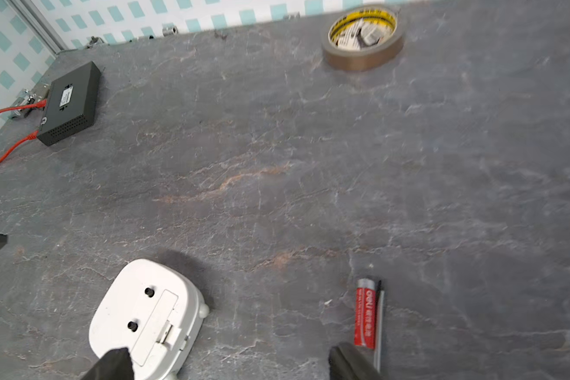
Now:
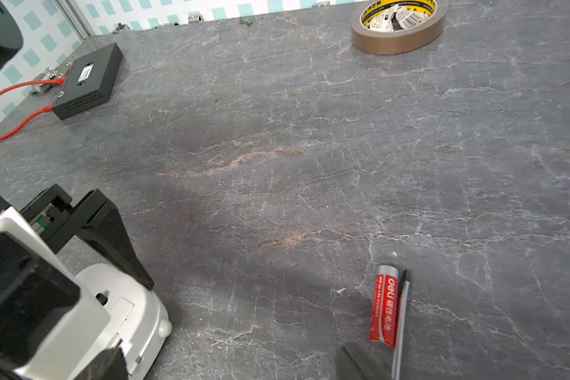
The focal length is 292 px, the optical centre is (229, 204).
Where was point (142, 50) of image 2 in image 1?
[120, 67]
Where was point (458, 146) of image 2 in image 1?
[420, 161]
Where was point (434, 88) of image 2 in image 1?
[398, 105]
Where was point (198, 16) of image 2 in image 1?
[172, 28]
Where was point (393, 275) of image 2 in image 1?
[370, 287]
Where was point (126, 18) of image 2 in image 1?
[99, 31]
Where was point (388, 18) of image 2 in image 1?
[354, 34]
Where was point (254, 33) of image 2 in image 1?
[230, 48]
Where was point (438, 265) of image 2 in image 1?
[407, 273]
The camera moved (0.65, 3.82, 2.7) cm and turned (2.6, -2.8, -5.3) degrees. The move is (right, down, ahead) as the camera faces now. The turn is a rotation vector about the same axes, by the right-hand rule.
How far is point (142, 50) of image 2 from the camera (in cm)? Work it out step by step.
Same point in image 1: (120, 67)
Lens distortion: small, but non-square pixels can throw off triangulation
Estimated depth ~ 58.6 cm
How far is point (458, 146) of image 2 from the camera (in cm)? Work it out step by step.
Same point in image 1: (420, 161)
Lens distortion: small
Without the rotation = (420, 161) rotated by (-2.6, 2.8, 5.3) degrees = (443, 192)
Parallax in y = 192 - 146 = 46 px
Pixels from centre = 192 - 204 = -12 px
Depth = (focal length * move down - pixels from centre * move ahead) / parallax = (292 * 3.82 - (-12) * 2.7) / 46 = (1115.44 - (-32.4)) / 46 = 1147.84 / 46 = 25.0 cm
